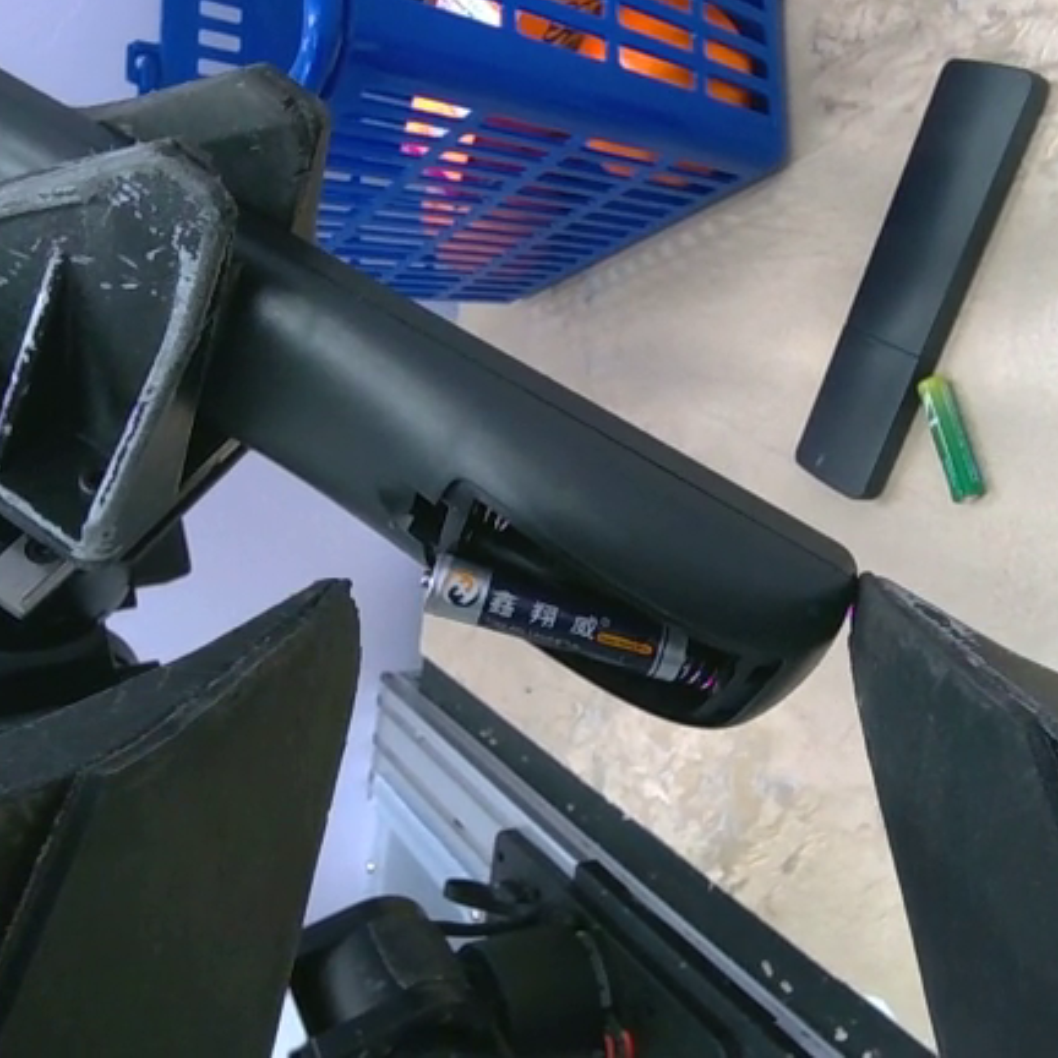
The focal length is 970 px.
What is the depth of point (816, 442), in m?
0.360
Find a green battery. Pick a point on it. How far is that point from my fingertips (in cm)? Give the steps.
Where the fingertips would meet: pixel (600, 601), depth ≈ 14.9 cm
Green battery: pixel (936, 395), depth ≈ 32.1 cm
Ahead = object depth - fingertip depth = 32.1 - 14.9 = 17.2 cm
Right of the fingertips ≈ 11.0 cm
Down from the fingertips ≈ -4.8 cm
Distance = √(ahead² + right² + down²) = √(17.2² + 11.0² + (-4.8)²) = 21.0 cm
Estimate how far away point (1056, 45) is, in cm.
30.0
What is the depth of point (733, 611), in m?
0.140
